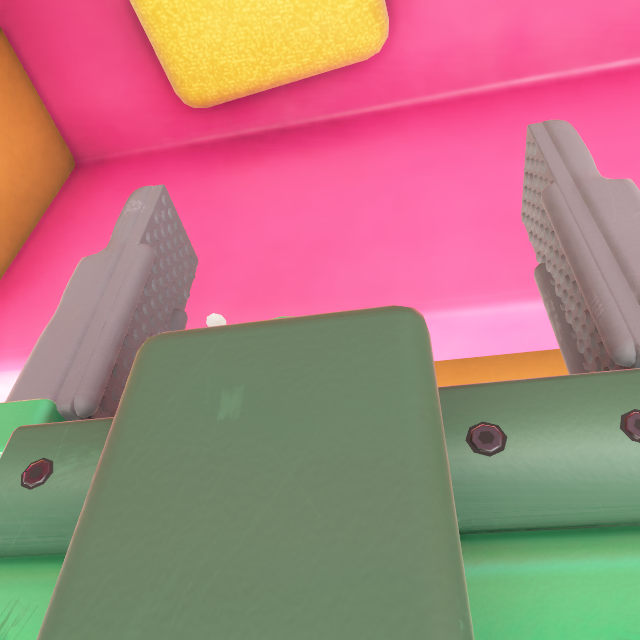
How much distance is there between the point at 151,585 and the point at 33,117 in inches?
16.12

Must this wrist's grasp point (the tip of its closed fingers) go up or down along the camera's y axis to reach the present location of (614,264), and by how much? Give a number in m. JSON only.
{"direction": "down", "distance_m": 0.024}

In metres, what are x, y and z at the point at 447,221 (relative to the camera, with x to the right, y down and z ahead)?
(0.065, -0.050, 0.282)

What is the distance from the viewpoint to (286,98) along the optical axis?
0.378 metres

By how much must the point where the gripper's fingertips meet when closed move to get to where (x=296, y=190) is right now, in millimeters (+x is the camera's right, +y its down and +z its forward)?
(-21, -44, 176)

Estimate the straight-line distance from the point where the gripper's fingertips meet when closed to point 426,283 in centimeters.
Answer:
10.8

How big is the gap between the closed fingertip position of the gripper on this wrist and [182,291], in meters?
0.052

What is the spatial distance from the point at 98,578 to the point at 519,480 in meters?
0.045

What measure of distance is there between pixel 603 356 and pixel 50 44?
38.8 cm

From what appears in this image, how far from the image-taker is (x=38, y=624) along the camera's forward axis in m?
0.062

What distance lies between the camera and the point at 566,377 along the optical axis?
0.072 meters

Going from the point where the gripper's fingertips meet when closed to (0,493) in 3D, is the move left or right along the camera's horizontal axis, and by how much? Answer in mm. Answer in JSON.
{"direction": "left", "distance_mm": 51}

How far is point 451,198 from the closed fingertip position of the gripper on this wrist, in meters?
0.157

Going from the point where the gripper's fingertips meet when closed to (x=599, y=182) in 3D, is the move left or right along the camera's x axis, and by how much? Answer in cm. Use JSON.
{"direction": "right", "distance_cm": 5.0}

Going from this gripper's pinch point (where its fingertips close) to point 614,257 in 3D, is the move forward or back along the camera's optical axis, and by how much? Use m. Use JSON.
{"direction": "back", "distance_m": 0.055}

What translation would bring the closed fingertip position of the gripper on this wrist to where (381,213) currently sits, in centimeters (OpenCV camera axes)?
(2.6, -2.4, 14.3)

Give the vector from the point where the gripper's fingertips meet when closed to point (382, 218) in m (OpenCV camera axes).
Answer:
(0.026, -0.020, 0.140)

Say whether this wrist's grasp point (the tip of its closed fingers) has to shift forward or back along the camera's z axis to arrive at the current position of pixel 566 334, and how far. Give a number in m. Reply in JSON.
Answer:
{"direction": "back", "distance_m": 0.037}

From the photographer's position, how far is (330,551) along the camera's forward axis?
0.131ft

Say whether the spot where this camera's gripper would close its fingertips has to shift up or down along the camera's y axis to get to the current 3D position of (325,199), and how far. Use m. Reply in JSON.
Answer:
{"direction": "up", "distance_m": 0.035}
